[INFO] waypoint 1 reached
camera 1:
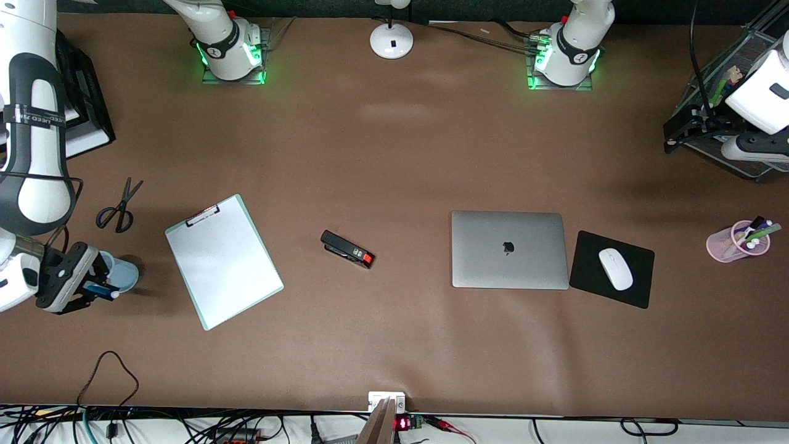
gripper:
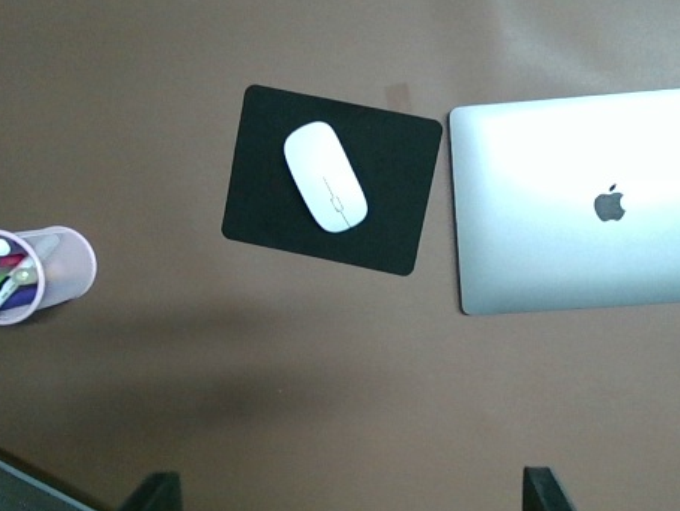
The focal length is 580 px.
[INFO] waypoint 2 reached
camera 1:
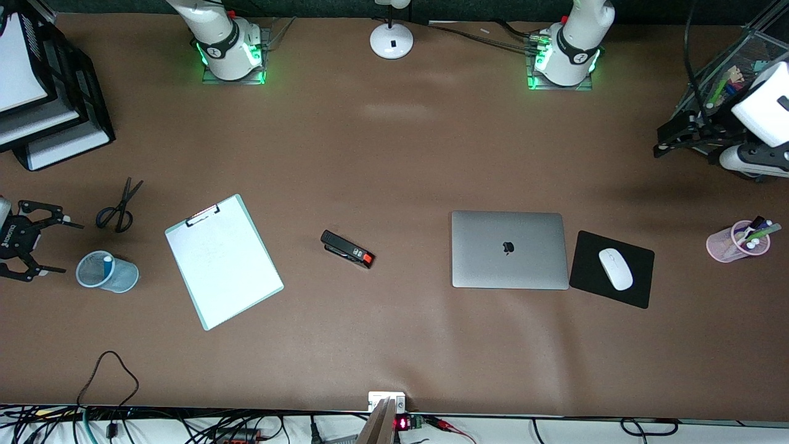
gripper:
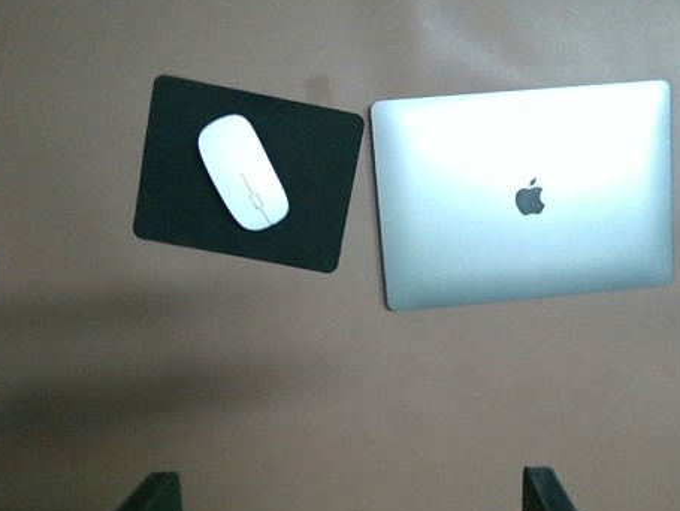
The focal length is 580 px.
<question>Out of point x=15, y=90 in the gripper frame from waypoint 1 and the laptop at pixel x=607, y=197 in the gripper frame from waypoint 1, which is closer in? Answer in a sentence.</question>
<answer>Between point x=15, y=90 in the gripper frame from waypoint 1 and the laptop at pixel x=607, y=197 in the gripper frame from waypoint 1, the one more in the foreground is the laptop at pixel x=607, y=197 in the gripper frame from waypoint 1.</answer>
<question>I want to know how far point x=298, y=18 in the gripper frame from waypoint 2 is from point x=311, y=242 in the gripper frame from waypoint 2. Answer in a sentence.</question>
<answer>The distance from point x=298, y=18 in the gripper frame from waypoint 2 to point x=311, y=242 in the gripper frame from waypoint 2 is 0.217 meters.</answer>
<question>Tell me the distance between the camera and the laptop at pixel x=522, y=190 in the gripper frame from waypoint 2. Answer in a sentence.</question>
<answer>The camera is separated from the laptop at pixel x=522, y=190 in the gripper frame from waypoint 2 by 0.572 meters.</answer>
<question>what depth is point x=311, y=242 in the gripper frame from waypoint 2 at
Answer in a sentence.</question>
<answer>Seen from the camera, point x=311, y=242 in the gripper frame from waypoint 2 lies at a depth of 0.593 meters.</answer>
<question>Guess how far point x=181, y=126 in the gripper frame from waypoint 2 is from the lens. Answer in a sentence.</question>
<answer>Point x=181, y=126 in the gripper frame from waypoint 2 appears at a camera distance of 0.580 meters.</answer>
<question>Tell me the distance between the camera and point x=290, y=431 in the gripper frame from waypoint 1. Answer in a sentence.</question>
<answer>From where the picture was taken, point x=290, y=431 in the gripper frame from waypoint 1 is about 0.639 meters away.</answer>
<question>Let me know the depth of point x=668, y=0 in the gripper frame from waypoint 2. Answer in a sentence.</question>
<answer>The z-distance from the camera to point x=668, y=0 in the gripper frame from waypoint 2 is 0.549 meters.</answer>
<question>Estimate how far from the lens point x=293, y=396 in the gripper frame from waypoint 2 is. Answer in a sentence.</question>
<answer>The estimated depth of point x=293, y=396 in the gripper frame from waypoint 2 from the camera is 0.616 meters.</answer>
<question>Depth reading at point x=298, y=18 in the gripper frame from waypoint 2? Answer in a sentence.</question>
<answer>In camera coordinates, point x=298, y=18 in the gripper frame from waypoint 2 has a depth of 0.564 meters.</answer>
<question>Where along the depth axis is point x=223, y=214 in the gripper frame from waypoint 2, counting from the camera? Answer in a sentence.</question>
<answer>Measured from the camera, point x=223, y=214 in the gripper frame from waypoint 2 is 0.591 meters away.</answer>
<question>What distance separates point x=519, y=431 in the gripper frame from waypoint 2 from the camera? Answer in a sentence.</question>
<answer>Measured from the camera, point x=519, y=431 in the gripper frame from waypoint 2 is 0.615 meters away.</answer>
